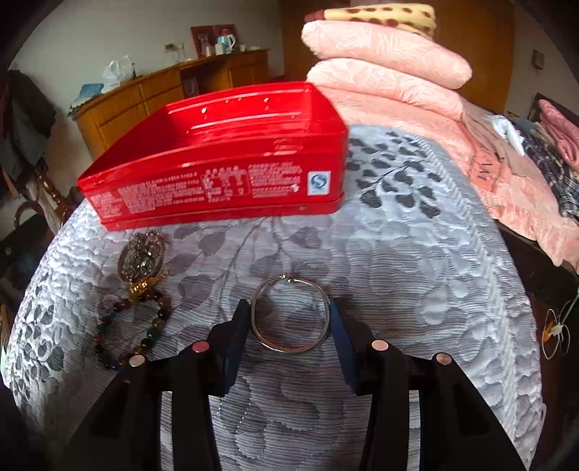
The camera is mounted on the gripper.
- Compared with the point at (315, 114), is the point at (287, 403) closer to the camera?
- yes
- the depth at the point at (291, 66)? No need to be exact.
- Maybe 296 centimeters.
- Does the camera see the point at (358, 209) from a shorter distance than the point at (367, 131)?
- yes
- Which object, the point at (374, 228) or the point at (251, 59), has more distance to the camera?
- The point at (251, 59).
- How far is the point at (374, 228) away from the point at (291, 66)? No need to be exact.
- Best guess: 421 centimeters.
